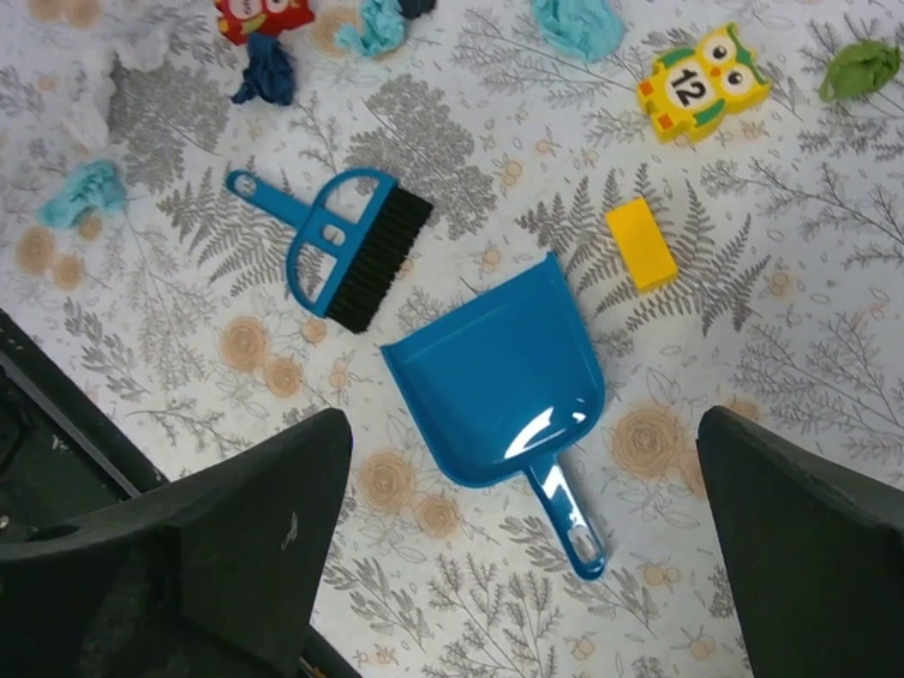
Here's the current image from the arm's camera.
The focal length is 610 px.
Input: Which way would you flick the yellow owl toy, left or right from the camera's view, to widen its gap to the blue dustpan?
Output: Right.
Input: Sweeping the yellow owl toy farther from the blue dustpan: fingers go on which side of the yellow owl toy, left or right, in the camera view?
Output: Left.
